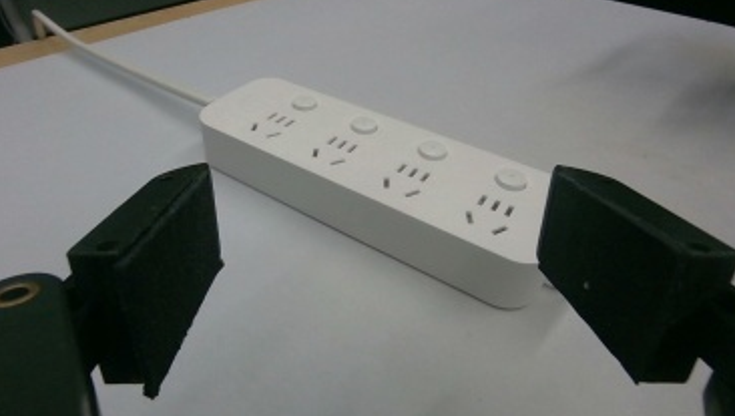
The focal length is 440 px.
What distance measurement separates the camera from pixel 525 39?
0.432 metres

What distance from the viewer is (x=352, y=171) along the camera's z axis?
0.217 metres

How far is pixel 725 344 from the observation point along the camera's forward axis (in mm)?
70

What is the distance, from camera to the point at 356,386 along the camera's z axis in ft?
0.545

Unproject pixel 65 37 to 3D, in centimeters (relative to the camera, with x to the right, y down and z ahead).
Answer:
(-27.9, -15.7, 38.8)

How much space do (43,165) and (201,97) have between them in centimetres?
10.7

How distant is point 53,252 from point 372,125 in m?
0.178

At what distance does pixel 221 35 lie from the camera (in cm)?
41.9

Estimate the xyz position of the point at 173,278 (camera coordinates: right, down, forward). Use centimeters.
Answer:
(-3.7, 1.4, 8.2)

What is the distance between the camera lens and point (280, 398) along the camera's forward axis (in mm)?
161

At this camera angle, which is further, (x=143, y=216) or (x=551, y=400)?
(x=551, y=400)

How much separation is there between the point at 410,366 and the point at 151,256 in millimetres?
125

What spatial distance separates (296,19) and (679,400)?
44.5 cm

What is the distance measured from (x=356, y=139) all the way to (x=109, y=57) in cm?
25.6

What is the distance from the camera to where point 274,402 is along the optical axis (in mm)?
160

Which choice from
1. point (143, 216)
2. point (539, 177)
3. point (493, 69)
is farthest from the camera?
point (493, 69)

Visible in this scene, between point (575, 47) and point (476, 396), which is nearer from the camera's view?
point (476, 396)

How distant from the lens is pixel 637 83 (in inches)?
14.37

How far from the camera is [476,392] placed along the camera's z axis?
16.6 cm

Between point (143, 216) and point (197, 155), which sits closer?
point (143, 216)

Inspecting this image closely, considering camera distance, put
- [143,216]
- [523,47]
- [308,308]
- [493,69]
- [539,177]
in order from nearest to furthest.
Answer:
1. [143,216]
2. [308,308]
3. [539,177]
4. [493,69]
5. [523,47]

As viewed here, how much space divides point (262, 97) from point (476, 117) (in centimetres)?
15.2

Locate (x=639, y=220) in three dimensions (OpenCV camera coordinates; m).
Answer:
(0.049, 0.002, 0.081)
